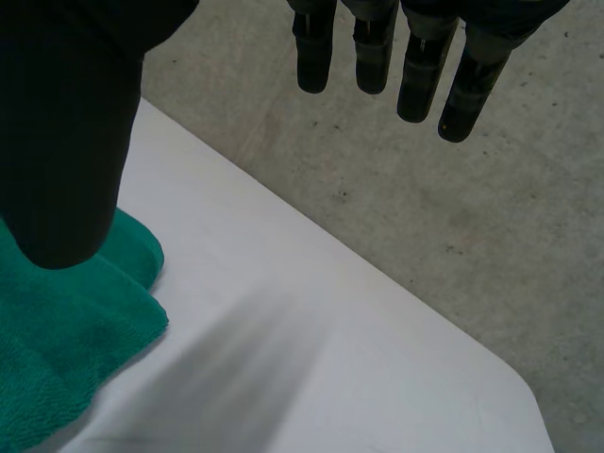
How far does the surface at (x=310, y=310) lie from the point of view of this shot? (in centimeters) Its depth is about 45.3 centimeters.
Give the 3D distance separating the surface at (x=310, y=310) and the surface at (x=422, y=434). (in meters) Close to 0.174 meters.
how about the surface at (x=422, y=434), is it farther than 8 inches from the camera Yes.
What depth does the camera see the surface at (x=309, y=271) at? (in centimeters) Maybe 53.1 centimeters.
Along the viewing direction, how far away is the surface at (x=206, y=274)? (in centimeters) It's about 40.2 centimeters away.
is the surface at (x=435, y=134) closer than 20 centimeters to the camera No.
